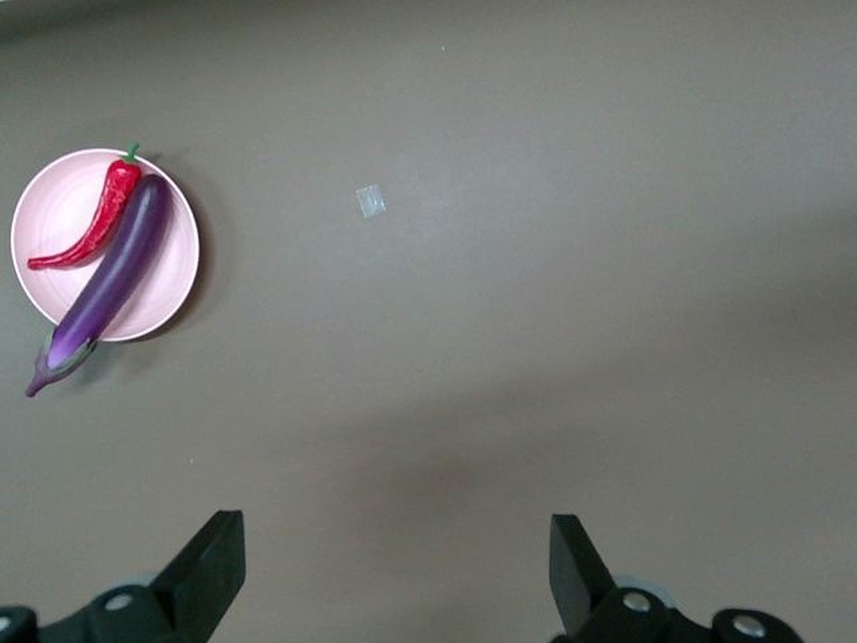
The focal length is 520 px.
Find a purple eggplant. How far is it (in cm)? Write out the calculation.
Position in the image: (131, 251)
Edge pixels: (51, 382), (167, 184)
Size in pixels = √((167 − 51)² + (382 − 184)²) = 229 px
Physical size ≈ 22.9 cm
Depth = focal length × physical size ÷ size in pixels = 520 × 22.9 ÷ 229 = 52.0 cm
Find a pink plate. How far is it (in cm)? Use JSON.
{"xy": [58, 201], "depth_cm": 54.7}
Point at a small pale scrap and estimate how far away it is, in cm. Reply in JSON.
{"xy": [370, 197], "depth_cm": 54.7}
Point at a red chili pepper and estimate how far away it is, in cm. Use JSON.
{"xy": [123, 173], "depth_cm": 51.3}
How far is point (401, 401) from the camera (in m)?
0.56
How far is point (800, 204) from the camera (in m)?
0.53
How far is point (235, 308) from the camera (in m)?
0.56
